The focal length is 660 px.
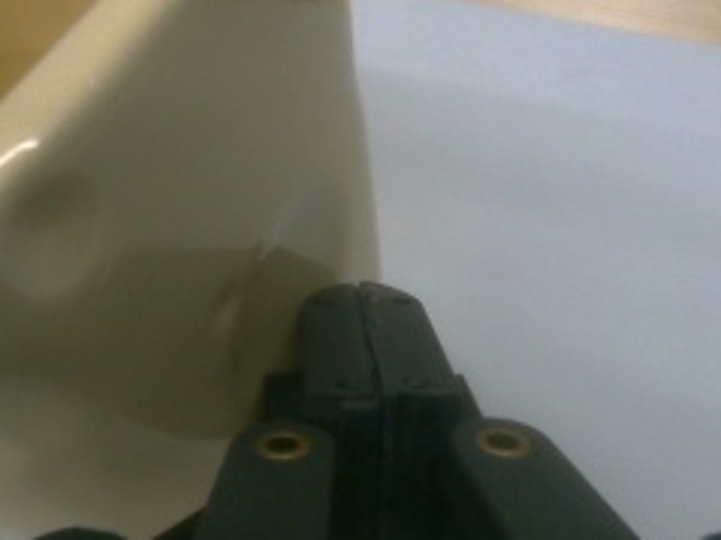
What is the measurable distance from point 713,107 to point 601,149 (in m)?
0.035

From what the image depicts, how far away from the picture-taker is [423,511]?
0.258 ft

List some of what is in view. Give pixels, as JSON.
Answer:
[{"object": "cream square cup", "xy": [34, 233]}]

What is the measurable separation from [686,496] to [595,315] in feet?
0.143

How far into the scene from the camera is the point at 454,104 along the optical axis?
0.671ft

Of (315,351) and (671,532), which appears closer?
(315,351)

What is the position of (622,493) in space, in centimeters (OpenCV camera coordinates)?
(5.3, 4.6, 13.7)

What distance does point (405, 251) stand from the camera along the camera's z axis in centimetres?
17.5

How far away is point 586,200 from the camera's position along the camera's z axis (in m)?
0.180

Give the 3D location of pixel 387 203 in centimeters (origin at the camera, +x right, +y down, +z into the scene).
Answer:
(0.7, -1.8, 18.4)

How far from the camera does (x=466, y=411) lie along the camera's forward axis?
8.1 cm

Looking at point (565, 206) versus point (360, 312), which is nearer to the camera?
point (360, 312)

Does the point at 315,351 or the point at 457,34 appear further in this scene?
the point at 457,34

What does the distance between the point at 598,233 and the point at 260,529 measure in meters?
0.138

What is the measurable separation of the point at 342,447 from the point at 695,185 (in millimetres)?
141

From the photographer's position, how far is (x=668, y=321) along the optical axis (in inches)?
6.21

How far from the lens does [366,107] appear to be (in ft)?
0.677

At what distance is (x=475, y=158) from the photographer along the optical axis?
0.628 ft
